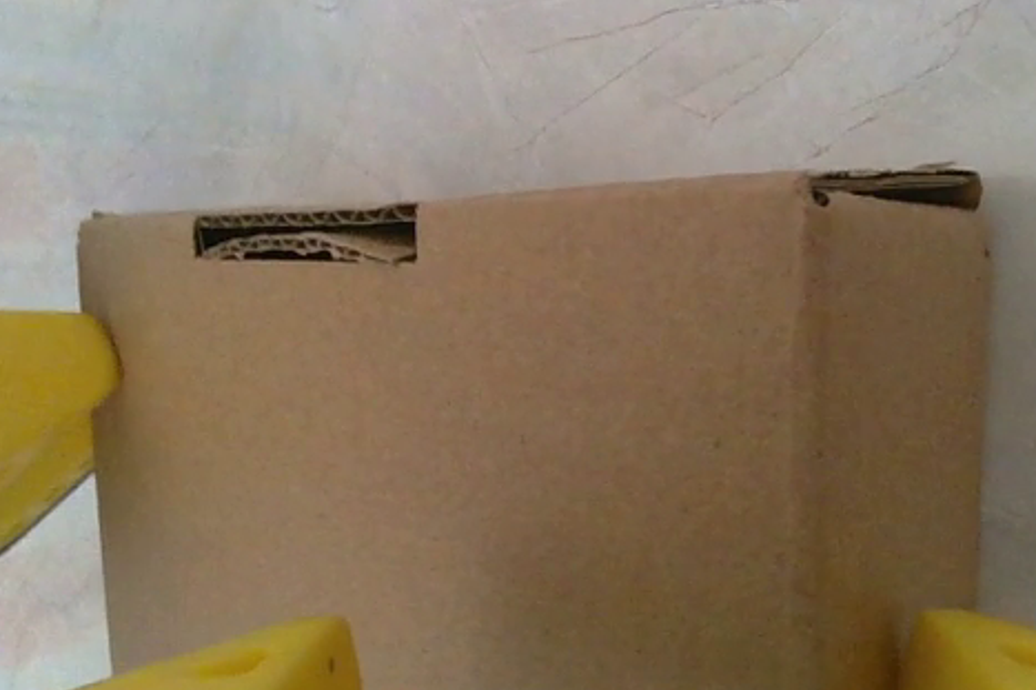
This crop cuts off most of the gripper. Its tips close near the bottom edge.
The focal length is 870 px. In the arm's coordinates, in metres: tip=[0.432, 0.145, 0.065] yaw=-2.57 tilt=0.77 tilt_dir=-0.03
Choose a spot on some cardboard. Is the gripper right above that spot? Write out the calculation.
Cardboard: at (617, 460)
Going straight down, the gripper lands at: (629, 659)
Error right in the picture ~ 0.000 m
Error up in the picture ~ 0.022 m
Picture right, in the arm's axes = (cos(yaw), sin(yaw)) = (cos(-2.57), sin(-2.57)) = (-0.841, -0.541)
Picture up, in the arm's axes = (-sin(yaw), cos(yaw)) = (0.541, -0.841)
Move = error right * picture right + error up * picture up = 0.000 * (-0.841, -0.541) + 0.022 * (0.541, -0.841) = (0.012, -0.019) m
Target = tip + move = (0.432, 0.145) + (0.012, -0.019) = (0.444, 0.126) m
Distance to move = sqrt(0.012**2 + (-0.019)**2) = 0.022 m
Lined up (within 0.02 m)? 0.022 >= 0.02, so no
